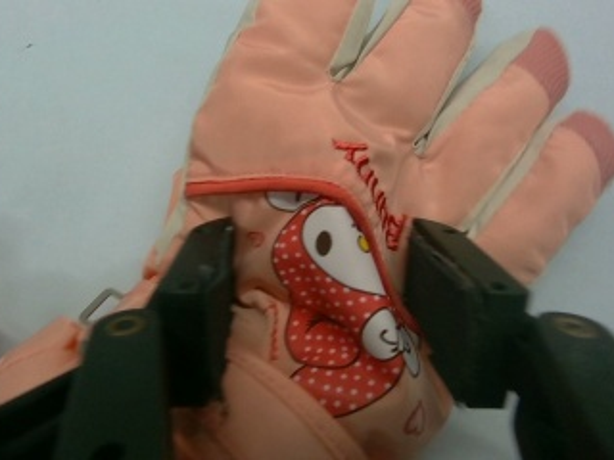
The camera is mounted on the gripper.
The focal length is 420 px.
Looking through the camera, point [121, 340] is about 59 millimeters away.
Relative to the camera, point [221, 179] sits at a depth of 96 millimeters.
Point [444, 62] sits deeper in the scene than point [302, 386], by 31 millimeters.
